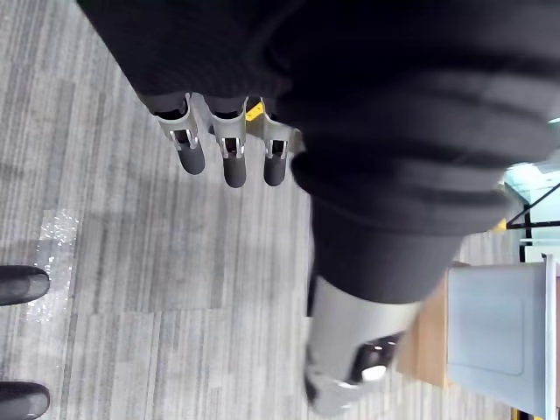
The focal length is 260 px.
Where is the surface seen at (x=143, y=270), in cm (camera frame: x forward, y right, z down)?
(58.2, -31.6, 11.6)

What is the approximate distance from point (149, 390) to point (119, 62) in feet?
2.25

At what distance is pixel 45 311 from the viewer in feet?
1.58

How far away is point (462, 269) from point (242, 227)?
96.1 cm

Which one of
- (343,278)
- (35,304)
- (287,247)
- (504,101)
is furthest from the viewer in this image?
(287,247)

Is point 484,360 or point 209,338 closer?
point 209,338

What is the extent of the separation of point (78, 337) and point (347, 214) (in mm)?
651

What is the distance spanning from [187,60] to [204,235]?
2.068 feet

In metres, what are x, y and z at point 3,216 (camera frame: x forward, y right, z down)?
(0.463, -0.501, -0.003)

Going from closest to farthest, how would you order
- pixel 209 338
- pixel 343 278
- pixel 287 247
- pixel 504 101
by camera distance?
pixel 504 101, pixel 343 278, pixel 209 338, pixel 287 247

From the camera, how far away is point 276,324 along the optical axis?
0.78m

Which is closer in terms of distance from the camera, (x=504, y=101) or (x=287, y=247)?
(x=504, y=101)

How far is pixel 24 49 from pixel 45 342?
0.55 metres

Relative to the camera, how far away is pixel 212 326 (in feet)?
2.16

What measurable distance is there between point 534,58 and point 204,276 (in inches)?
27.05

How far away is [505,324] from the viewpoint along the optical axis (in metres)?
0.97

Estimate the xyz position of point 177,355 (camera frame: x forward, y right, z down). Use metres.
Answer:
(0.606, -0.251, 0.315)

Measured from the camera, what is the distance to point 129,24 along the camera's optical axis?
2.48 inches

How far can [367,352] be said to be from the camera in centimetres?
9.0

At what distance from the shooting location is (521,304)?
933mm

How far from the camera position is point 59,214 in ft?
1.67

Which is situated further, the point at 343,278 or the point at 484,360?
the point at 484,360

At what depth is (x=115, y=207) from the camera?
56.2 centimetres
